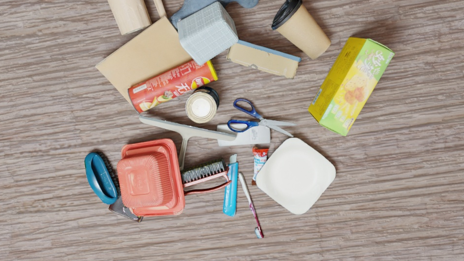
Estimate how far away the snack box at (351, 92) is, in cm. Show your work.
Opposite edges: (375, 40), (324, 127)
True size ≈ 22.9 cm
Apparent size = √((375 - 324)² + (127 - 40)²) = 101 px
Focal length ≈ 450 px
Depth = focal length × true size / apparent size = 450 × 22.9 / 101 = 102.0 cm
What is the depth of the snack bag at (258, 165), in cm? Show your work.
Opposite edges: (256, 146), (255, 185)
True size ≈ 9.8 cm
Apparent size = √((256 - 255)² + (185 - 146)²) = 39 px
Depth = focal length × true size / apparent size = 450 × 9.8 / 39 = 113.1 cm
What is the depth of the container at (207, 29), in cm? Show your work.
Opposite edges: (182, 47), (231, 17)
True size ≈ 13.1 cm
Apparent size = √((231 - 182)² + (47 - 17)²) = 57 px
Depth = focal length × true size / apparent size = 450 × 13.1 / 57 = 103.4 cm
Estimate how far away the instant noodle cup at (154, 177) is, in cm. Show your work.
Opposite edges: (150, 140), (150, 216)
True size ≈ 18.2 cm
Apparent size = 216 - 140 = 76 px
Depth = focal length × true size / apparent size = 450 × 18.2 / 76 = 107.8 cm
